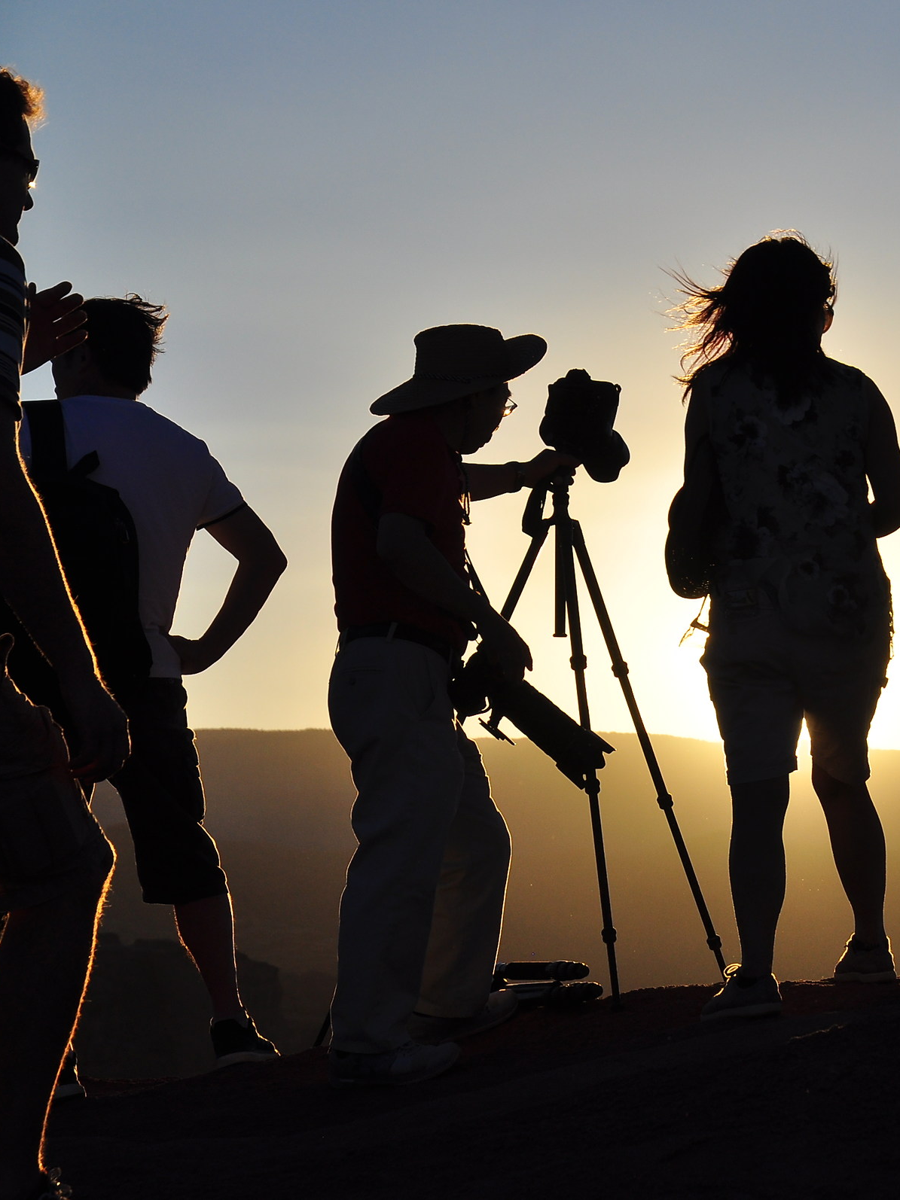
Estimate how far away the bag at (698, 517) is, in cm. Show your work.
Endpoints: (707, 436), (684, 598)
Real size: about 34.1 cm
Size in the image = sqrt((707 - 684)^2 + (598 - 436)^2) = 164 px
Focal length: about 4850 px
Distance from the camera = focal length * real size / size in the image = 4850 * 34.1 / 164 = 1008.4 cm
